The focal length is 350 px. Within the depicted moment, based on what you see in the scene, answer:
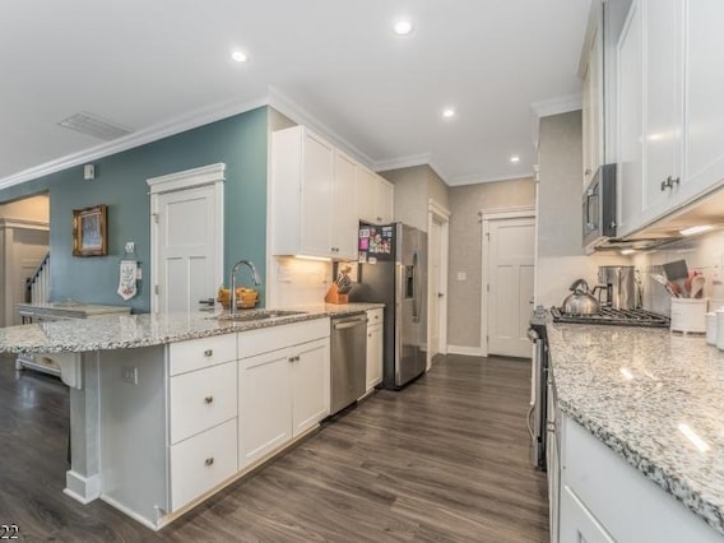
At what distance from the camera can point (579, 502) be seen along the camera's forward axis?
30.8 inches

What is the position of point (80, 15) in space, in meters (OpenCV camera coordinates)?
(-1.73, -1.58, 2.12)

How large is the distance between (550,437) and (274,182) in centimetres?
270

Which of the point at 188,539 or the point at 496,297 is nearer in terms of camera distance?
the point at 188,539

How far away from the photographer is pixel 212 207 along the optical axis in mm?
3332

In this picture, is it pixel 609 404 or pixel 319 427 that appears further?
pixel 319 427

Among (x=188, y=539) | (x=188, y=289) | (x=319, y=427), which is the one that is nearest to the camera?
(x=188, y=539)

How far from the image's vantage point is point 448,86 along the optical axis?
2905mm

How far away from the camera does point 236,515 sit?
1.72m

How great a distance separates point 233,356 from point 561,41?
2924 millimetres

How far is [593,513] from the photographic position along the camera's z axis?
71cm

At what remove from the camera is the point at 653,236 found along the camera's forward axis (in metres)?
1.77

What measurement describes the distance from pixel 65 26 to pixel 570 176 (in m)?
3.86

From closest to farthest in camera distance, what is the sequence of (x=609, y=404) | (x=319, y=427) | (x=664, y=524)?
(x=664, y=524) → (x=609, y=404) → (x=319, y=427)

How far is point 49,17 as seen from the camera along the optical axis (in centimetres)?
213

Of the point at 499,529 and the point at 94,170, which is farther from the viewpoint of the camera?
the point at 94,170

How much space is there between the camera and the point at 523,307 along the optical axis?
504 cm

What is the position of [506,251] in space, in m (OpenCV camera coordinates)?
(2.13, -0.29, 5.17)

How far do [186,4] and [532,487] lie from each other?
11.3 ft

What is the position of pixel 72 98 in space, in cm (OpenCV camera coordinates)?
(-258, -154, 306)

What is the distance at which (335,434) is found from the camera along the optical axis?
2646 millimetres

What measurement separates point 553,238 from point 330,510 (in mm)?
2682

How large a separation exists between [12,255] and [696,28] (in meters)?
8.50
